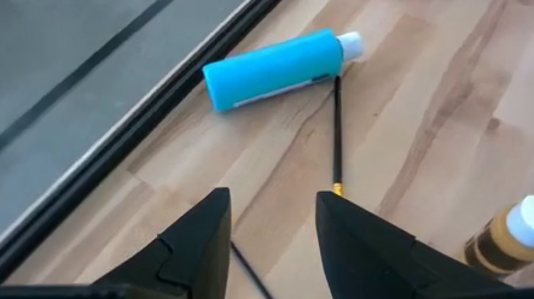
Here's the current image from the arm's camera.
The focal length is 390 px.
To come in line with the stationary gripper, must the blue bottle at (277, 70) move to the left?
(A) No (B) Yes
(B)
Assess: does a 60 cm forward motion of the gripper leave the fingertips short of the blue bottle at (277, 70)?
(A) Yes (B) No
(B)
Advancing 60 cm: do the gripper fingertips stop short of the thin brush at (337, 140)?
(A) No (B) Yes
(A)
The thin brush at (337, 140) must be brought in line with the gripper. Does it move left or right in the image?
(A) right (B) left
(B)
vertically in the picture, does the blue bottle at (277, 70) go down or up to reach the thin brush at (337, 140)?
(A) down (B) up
(A)
